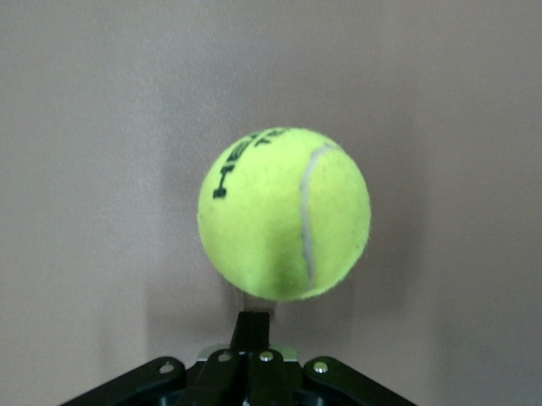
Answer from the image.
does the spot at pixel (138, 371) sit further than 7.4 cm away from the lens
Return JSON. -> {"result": true}
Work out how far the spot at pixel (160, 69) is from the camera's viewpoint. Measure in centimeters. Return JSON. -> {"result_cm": 15.0}
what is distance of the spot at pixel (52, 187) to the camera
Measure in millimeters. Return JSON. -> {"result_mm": 150}
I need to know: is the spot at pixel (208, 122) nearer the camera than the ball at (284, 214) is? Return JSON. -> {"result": false}
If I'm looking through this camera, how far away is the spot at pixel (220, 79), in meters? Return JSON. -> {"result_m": 0.153}
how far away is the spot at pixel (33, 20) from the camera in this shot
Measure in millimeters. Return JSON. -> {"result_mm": 145}
